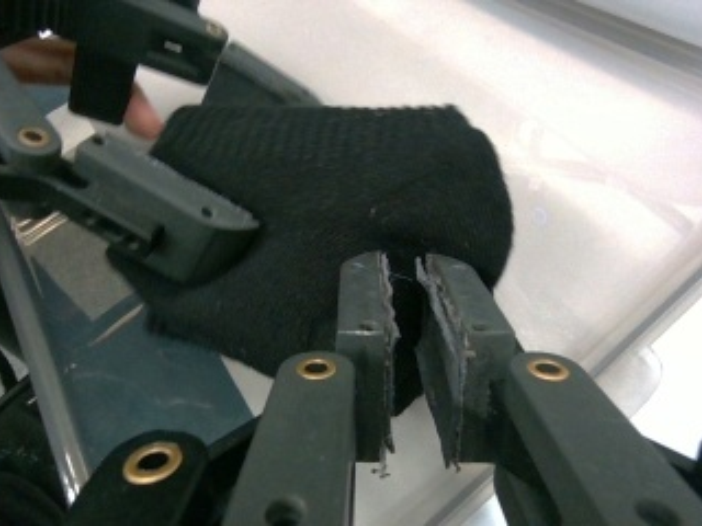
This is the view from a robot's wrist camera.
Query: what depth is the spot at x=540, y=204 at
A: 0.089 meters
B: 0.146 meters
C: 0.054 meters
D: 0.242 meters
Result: B
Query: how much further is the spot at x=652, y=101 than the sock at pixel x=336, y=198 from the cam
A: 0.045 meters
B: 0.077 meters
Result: A
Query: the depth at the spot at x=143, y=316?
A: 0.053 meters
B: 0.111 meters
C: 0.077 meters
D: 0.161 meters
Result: D
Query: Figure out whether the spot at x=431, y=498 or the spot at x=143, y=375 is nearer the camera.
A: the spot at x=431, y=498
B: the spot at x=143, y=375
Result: A
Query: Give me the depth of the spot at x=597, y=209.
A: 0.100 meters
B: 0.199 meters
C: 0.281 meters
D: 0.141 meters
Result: D
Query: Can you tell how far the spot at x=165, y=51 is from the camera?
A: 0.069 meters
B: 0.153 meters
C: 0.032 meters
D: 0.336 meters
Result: B
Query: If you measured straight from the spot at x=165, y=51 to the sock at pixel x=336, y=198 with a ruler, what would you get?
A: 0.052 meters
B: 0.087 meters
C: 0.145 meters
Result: B
